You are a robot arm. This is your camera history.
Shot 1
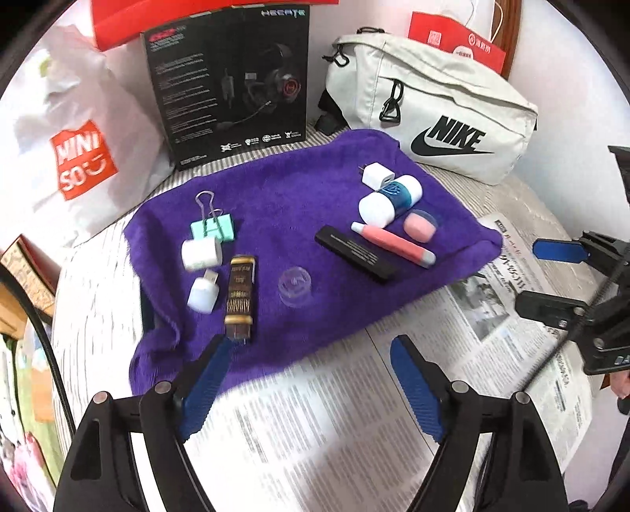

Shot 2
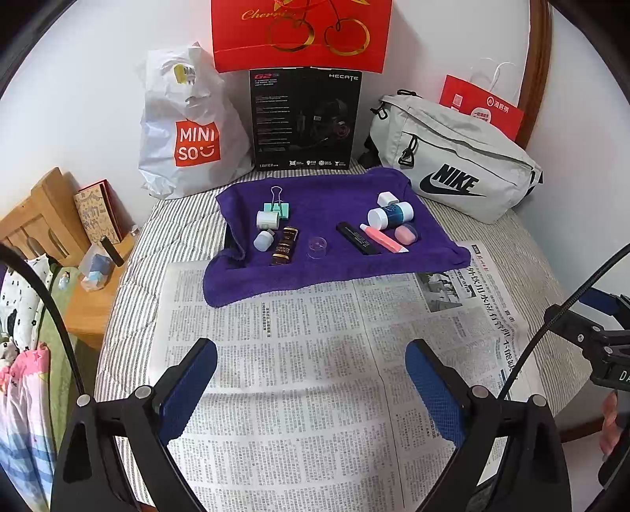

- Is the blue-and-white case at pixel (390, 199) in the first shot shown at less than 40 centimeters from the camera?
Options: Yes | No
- Yes
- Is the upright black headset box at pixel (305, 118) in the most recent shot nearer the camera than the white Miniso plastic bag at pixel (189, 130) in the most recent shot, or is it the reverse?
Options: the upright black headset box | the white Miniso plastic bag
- the white Miniso plastic bag
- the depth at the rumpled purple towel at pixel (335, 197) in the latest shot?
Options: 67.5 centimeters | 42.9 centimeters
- 42.9 centimeters
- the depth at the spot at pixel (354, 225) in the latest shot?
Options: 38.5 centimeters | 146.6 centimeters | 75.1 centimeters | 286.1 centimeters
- 38.5 centimeters
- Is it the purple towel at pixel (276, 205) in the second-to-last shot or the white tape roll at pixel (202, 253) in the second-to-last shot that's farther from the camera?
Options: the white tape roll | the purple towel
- the purple towel
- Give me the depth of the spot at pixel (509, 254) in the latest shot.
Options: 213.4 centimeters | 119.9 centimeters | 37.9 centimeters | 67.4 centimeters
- 37.9 centimeters
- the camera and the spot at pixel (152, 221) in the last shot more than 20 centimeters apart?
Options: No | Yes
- Yes
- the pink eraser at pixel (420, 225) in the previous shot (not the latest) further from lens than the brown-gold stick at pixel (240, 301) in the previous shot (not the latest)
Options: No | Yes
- Yes
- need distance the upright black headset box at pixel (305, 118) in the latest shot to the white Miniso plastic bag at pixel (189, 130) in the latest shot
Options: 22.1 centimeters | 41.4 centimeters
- 22.1 centimeters
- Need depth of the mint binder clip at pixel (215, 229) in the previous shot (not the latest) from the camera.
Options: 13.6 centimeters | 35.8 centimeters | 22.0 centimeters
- 22.0 centimeters
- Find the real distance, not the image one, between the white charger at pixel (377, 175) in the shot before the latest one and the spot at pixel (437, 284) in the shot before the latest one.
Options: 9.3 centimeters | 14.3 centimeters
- 14.3 centimeters
